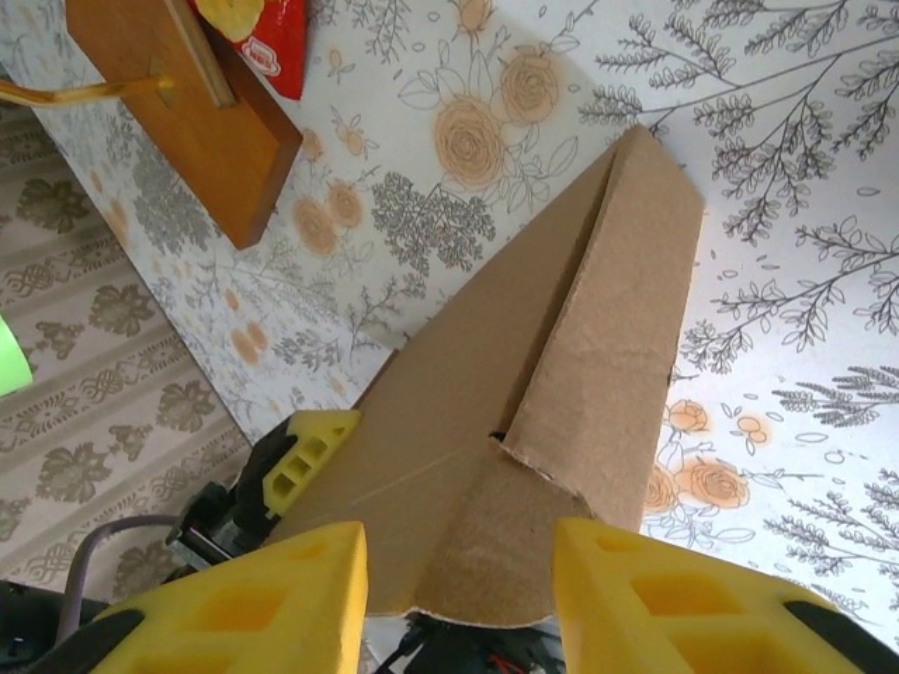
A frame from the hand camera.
fingertips to the box at pixel column 590, row 365 along approach axis: 4.9 centimetres
TCP aim correction toward the box at pixel column 590, row 365: 3.3 centimetres to the right, 0.8 centimetres up
